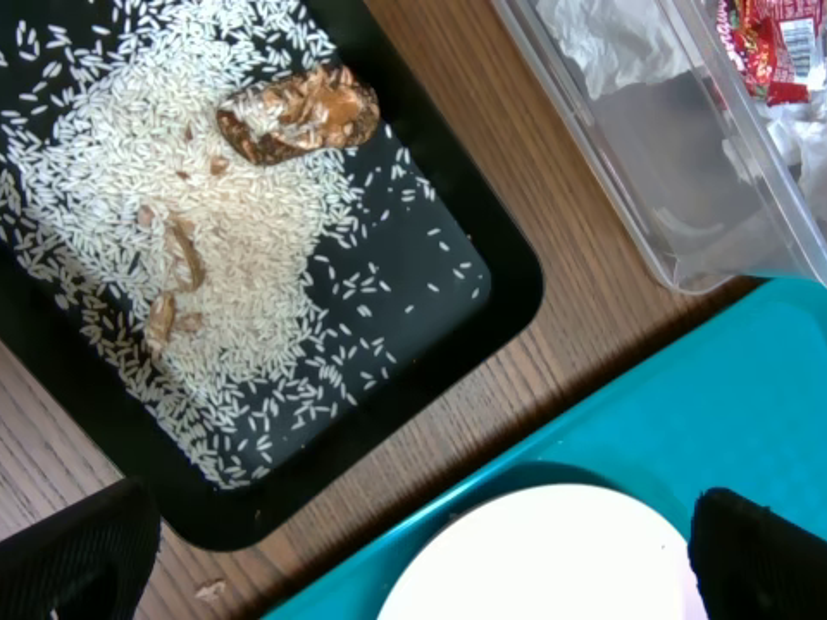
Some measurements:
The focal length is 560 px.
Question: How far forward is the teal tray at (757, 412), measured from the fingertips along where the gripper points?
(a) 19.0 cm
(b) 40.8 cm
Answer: a

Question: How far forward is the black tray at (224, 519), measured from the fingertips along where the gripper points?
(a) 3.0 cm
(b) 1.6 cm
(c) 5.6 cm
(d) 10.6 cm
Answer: d

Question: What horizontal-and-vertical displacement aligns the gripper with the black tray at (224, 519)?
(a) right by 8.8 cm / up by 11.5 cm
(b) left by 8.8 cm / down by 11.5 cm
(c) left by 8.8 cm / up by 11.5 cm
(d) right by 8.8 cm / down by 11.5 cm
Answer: b

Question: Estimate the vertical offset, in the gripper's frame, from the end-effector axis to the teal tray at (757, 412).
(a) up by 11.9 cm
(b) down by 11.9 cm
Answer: b

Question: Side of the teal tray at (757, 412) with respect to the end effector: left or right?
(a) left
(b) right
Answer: b

